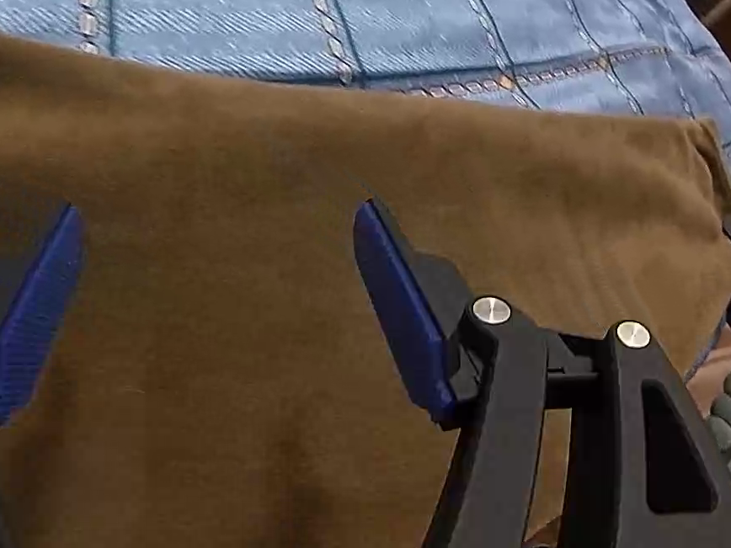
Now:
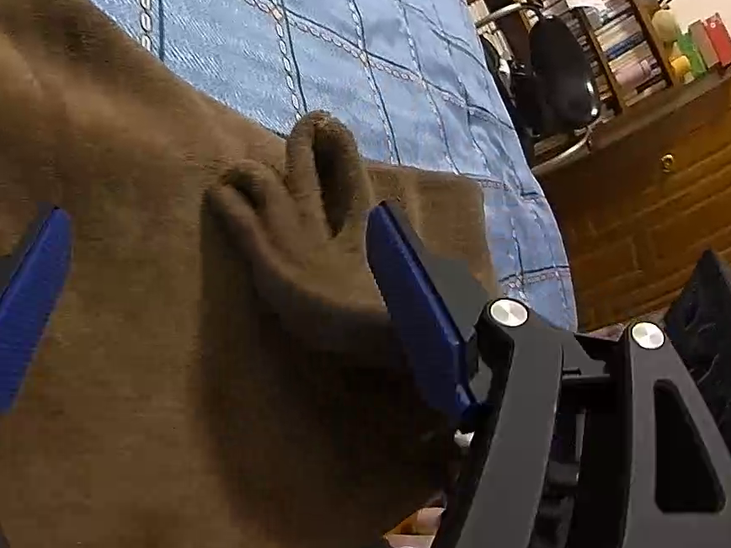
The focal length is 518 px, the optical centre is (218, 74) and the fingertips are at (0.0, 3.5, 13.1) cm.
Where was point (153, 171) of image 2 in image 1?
[27, 186]
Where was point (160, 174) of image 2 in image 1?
[37, 188]
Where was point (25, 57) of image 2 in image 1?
out of view
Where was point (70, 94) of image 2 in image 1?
out of view
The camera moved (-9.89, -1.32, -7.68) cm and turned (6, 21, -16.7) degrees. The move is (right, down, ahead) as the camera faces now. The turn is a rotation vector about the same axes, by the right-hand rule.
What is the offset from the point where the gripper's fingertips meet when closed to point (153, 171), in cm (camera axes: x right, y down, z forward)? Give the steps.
Same point in image 1: (27, 186)
Lens distortion: small
Without the rotation = (27, 186) rotated by (-6, -21, 16.7) degrees = (-288, 171)
Parallax in x = -288 − 153 = -441 px
Pixels from centre = -288 − 218 = -506 px
Depth = (focal length × move right − pixels from centre × move ahead) ÷ parallax = (518 × (-9.89) − (-506) × (-7.68)) ÷ (-441) = (-5123.02 − 3886.08) ÷ (-441) = -9009.1 ÷ (-441) = 20.4 cm
Right of the camera = (x − centre x) × depth ÷ focal length = (153 − 218) × 20.4 ÷ 518 = -2.6 cm
Down from the camera = (y − centre y) × depth ÷ focal length = (171 − 74) × 20.4 ÷ 518 = 3.8 cm
From the fingertips = (right, down, depth) − fingertips = (-2.6, 3.8, 20.4) − (0.0, 3.5, 13.1) = (-2.6, 0.3, 7.3) cm
Would the fingertips close on that exact spot? no
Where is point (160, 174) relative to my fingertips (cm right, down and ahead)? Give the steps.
Same point in image 1: (37, 188)
Lens distortion: small
Without the rotation = (37, 188) rotated by (-6, -21, 16.7) degrees = (-273, 176)
Parallax in x = -273 − 160 = -433 px
Pixels from centre = -273 − 218 = -491 px
Depth = (focal length × move right − pixels from centre × move ahead) ÷ parallax = (518 × (-9.89) − (-491) × (-7.68)) ÷ (-433) = (-5123.02 − 3770.88) ÷ (-433) = -8893.9 ÷ (-433) = 20.5 cm
Right of the camera = (x − centre x) × depth ÷ focal length = (160 − 218) × 20.5 ÷ 518 = -2.3 cm
Down from the camera = (y − centre y) × depth ÷ focal length = (174 − 74) × 20.5 ÷ 518 = 4.0 cm
From the fingertips = (right, down, depth) − fingertips = (-2.3, 4.0, 20.5) − (0.0, 3.5, 13.1) = (-2.3, 0.5, 7.4) cm
Would the fingertips close on that exact spot? no
